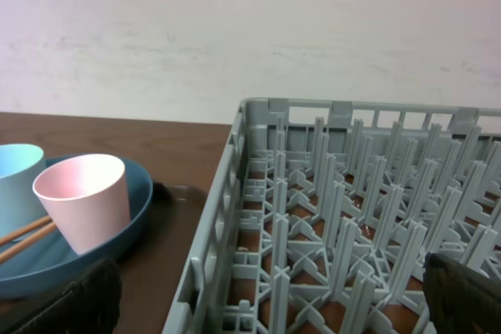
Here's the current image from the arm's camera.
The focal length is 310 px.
[request] What's the sideways direction that gets the gripper clear of the pink cup?
[reply] right
[request] For horizontal alignment with the stationary gripper, must the blue plate located at (30, 274) be moved to the left?
[reply] no
[request] To put the pink cup at the blue plate located at (30, 274), which way in the frame must it move? Answer with up or down.
[reply] down
